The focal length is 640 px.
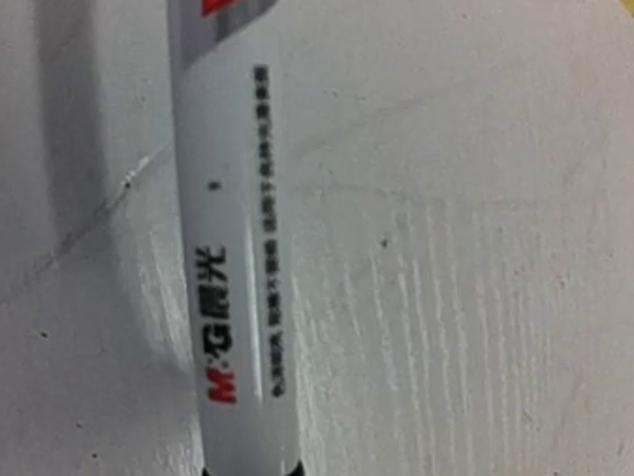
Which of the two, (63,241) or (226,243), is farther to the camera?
(63,241)

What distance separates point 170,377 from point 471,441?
0.077 metres

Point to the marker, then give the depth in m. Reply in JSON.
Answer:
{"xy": [234, 164], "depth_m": 0.056}

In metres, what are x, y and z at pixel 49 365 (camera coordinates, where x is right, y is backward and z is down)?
(-0.050, -0.112, 0.024)

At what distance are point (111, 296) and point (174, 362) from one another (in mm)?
18

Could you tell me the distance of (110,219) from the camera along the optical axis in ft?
0.372

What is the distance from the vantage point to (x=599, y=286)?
0.162m

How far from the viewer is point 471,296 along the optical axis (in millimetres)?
146

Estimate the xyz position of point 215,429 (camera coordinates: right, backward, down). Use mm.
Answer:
(-10, -60, 19)

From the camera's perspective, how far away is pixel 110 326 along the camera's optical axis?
11.6 cm

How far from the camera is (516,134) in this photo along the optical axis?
0.145 m

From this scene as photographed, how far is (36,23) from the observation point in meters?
0.103

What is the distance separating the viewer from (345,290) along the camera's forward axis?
0.133 metres

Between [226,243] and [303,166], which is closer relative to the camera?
[226,243]

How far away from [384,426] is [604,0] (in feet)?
0.403

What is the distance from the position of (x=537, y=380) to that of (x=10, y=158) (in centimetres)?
13.4

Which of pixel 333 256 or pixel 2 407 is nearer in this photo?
pixel 2 407

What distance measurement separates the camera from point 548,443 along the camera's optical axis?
16.3cm
